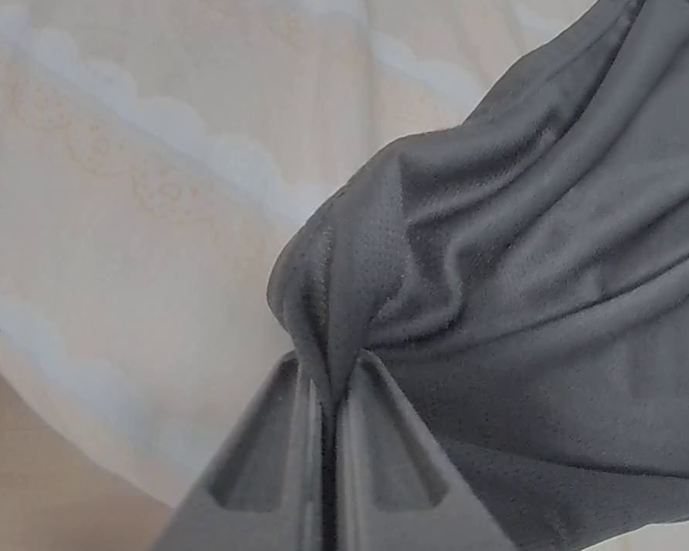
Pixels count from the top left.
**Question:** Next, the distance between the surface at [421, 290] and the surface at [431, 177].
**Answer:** That's roughly 3.4 cm.

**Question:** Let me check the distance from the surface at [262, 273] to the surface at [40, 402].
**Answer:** It comes to 8.2 cm.

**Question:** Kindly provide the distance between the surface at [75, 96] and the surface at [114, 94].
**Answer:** Close to 1.4 cm.

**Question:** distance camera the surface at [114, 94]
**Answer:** About 10.9 cm from the camera.

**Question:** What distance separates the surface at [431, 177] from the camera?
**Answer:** Estimated at 11.7 cm.

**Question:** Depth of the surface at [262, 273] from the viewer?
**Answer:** It's 11.2 cm away.

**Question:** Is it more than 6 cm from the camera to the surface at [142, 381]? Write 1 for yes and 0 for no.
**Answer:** 1

